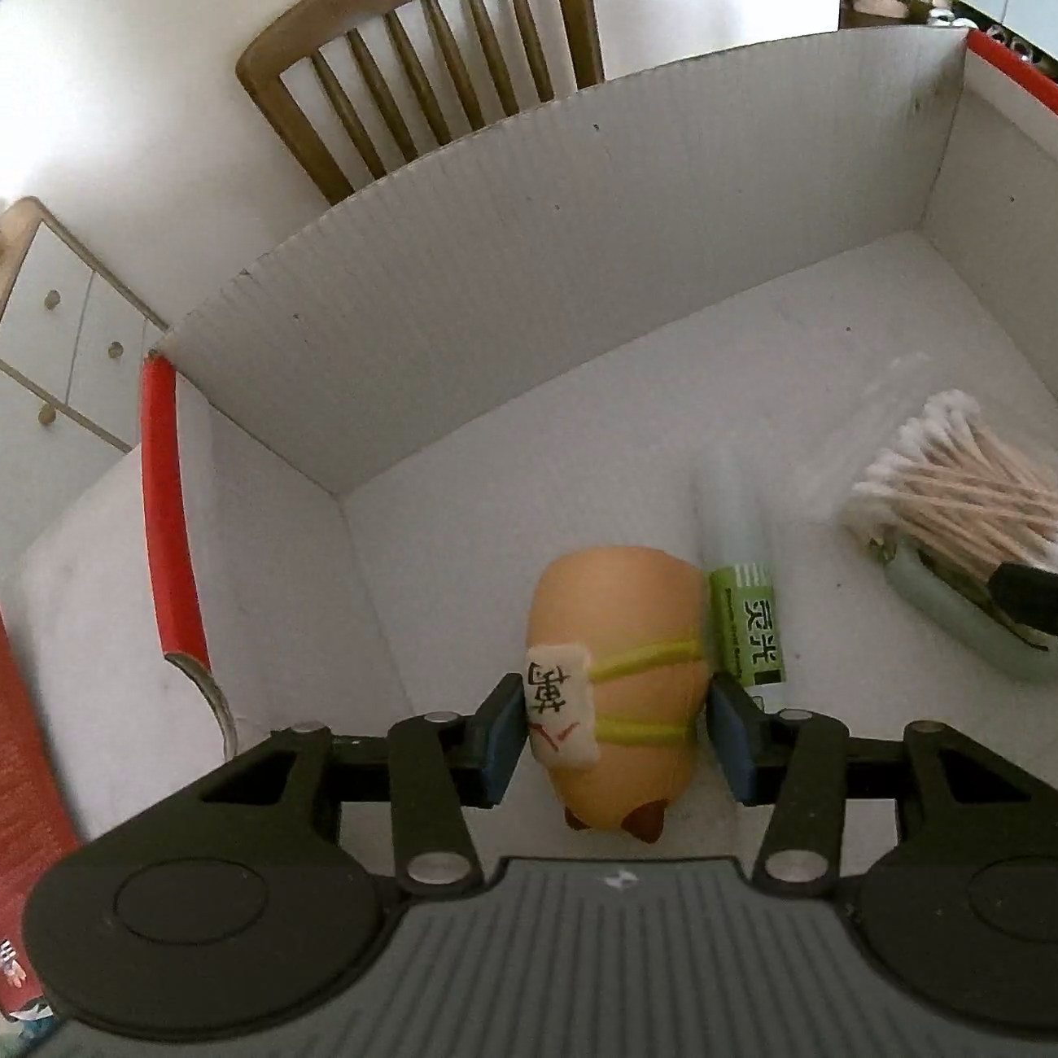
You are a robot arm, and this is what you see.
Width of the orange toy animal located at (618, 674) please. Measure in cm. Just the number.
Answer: 4.2
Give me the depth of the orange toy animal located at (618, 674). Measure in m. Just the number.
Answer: 0.134
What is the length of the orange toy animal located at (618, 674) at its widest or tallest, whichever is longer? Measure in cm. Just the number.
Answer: 6.8
